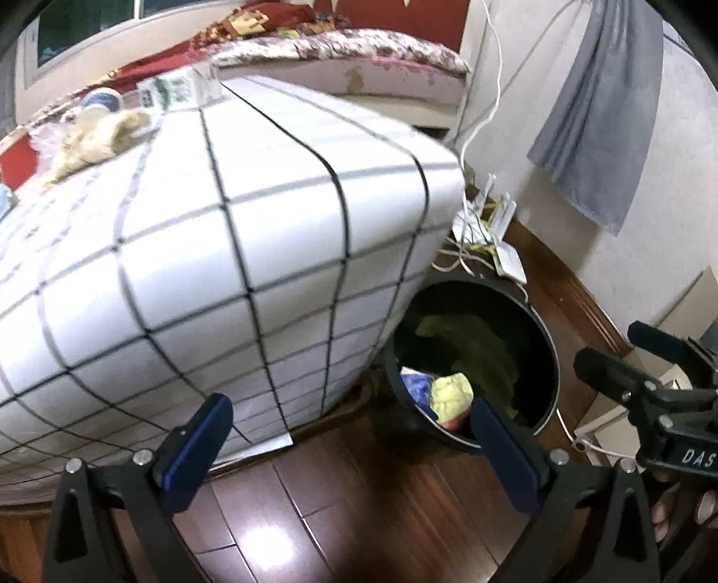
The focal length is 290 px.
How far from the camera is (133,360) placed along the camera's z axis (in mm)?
92

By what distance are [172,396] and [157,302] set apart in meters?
0.074

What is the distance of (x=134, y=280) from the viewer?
8.2cm

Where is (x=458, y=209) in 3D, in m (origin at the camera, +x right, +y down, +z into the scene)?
(0.058, -0.049, 0.157)

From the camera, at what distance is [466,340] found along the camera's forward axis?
46.0 centimetres

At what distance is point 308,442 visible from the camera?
427 millimetres

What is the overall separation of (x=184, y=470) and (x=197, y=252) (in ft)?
0.246

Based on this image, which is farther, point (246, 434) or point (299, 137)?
point (246, 434)

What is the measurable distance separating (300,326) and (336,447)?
14.25 inches

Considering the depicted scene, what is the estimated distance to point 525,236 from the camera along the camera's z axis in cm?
83.7

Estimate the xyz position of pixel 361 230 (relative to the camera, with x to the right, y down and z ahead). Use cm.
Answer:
(0.1, -2.7, 12.6)

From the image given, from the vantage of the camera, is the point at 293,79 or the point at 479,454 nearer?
the point at 479,454

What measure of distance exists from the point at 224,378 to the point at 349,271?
96 millimetres

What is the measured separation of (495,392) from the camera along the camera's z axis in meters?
0.425

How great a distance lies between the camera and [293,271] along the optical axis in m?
0.119

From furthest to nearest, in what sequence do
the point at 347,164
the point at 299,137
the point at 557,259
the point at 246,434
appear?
the point at 557,259 > the point at 246,434 > the point at 299,137 > the point at 347,164

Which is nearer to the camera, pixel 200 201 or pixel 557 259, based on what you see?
pixel 200 201

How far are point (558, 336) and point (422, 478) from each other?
54.0 cm

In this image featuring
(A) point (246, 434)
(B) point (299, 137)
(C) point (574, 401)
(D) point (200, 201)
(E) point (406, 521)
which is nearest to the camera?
(D) point (200, 201)

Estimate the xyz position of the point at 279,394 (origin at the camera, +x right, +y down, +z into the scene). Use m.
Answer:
(-0.064, 0.082, 0.214)

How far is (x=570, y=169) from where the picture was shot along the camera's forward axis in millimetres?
499

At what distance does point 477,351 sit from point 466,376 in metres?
0.062

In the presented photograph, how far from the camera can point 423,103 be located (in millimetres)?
754
